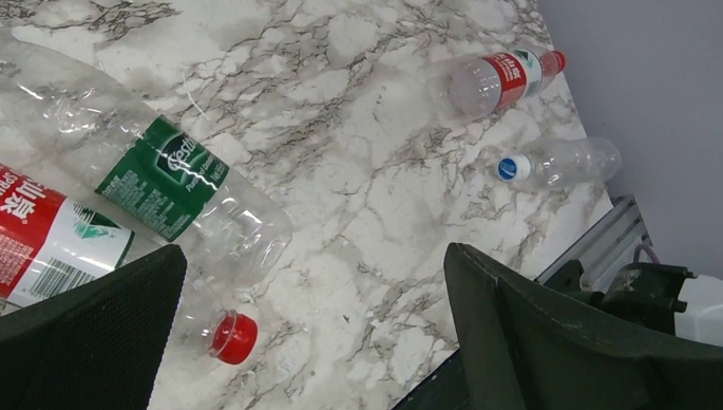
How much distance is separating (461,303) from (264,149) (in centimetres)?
27.3

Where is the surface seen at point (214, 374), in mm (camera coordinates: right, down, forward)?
(-105, 121, 322)

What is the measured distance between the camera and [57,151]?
10.12 inches

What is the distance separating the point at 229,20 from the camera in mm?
373

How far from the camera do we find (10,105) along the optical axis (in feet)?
0.853

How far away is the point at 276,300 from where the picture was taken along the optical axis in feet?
1.180

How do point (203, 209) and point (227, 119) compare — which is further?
point (227, 119)

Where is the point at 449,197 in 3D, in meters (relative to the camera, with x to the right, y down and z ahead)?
(0.094, -0.009, 0.502)

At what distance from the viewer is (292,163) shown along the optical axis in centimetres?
38.9

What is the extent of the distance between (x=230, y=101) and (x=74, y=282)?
0.188 meters

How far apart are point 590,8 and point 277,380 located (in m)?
0.671

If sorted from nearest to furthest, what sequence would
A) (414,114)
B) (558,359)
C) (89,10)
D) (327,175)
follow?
(558,359), (89,10), (327,175), (414,114)

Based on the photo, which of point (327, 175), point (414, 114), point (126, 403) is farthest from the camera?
point (414, 114)

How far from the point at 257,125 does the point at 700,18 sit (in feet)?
1.954

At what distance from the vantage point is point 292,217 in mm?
381

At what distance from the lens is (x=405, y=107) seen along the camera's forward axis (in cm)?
48.5

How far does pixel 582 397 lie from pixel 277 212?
0.848 ft

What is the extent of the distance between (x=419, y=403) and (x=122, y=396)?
373 mm

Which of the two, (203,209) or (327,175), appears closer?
(203,209)

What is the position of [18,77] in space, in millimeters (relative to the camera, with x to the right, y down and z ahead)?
(-202, -75, 254)

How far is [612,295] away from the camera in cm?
48.3

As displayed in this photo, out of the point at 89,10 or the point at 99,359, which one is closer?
the point at 99,359

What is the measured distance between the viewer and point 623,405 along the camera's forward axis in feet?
0.213
